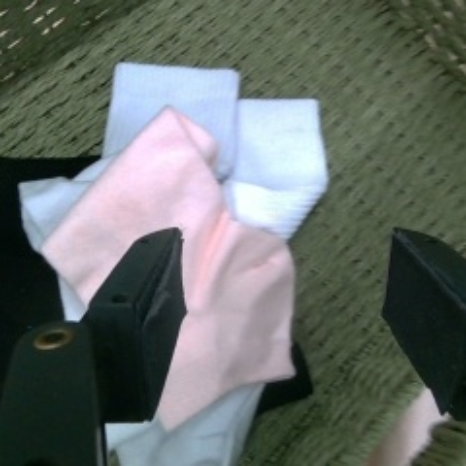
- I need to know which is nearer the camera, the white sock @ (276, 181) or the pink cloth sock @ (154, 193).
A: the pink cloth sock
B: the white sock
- A
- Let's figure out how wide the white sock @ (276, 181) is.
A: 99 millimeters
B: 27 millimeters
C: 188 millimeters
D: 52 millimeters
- D
